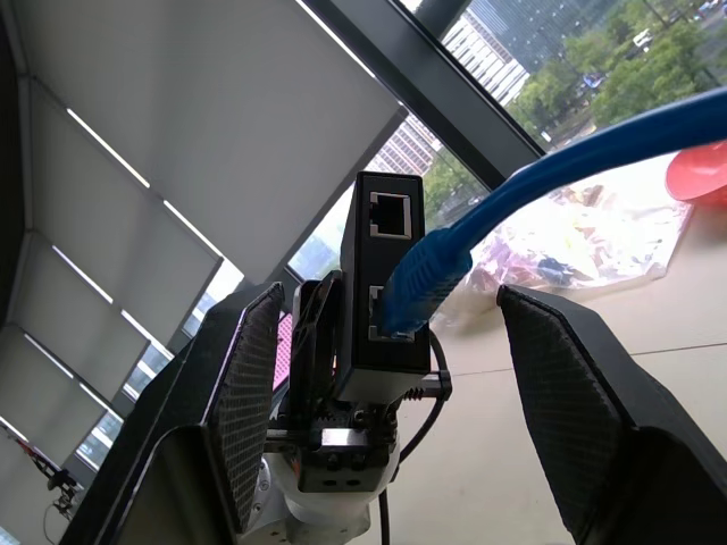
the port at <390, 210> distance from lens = 13.0 cm
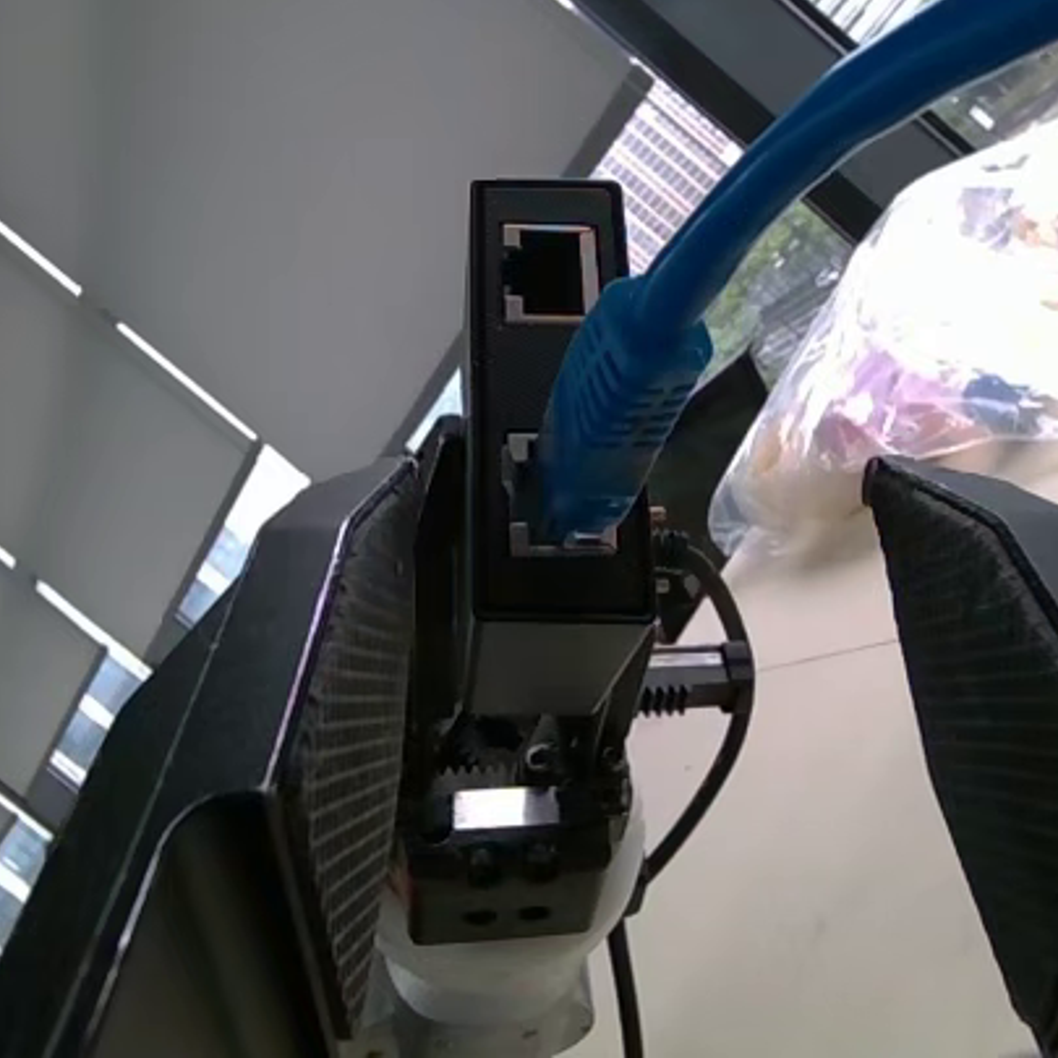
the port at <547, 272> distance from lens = 12.6 cm
